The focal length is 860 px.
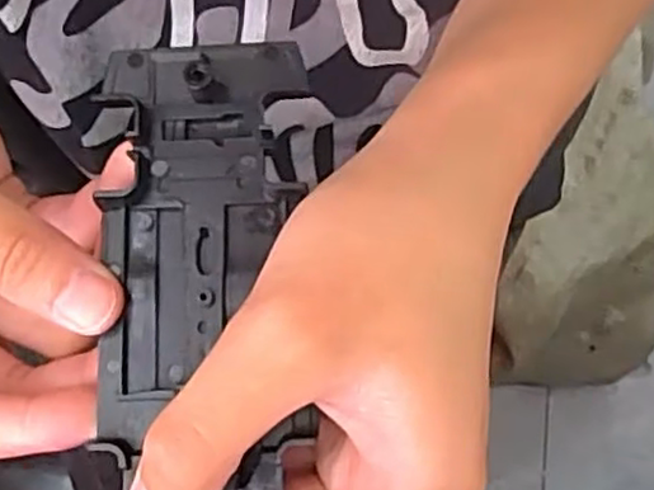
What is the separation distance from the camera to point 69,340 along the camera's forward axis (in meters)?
0.212

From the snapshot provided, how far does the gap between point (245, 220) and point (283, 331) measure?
0.044 m

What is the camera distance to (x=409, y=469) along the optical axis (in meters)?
0.162

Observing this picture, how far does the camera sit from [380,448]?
165 mm

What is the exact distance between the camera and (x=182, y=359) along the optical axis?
0.187 meters

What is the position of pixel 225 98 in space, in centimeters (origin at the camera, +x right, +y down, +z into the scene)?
(-2.4, -3.4, 19.9)

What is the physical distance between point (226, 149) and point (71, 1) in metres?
0.172

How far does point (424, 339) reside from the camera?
16.8cm

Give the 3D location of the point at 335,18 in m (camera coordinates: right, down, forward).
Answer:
(0.003, -0.088, 0.335)

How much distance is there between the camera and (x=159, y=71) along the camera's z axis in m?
0.199

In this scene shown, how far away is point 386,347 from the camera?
0.165 m

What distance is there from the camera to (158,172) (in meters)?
0.195

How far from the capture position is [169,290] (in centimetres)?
19.1

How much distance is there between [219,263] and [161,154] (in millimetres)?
29

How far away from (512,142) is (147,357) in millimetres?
94

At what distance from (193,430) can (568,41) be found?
13.0cm

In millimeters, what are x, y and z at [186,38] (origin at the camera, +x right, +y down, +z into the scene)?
(-57, -83, 345)
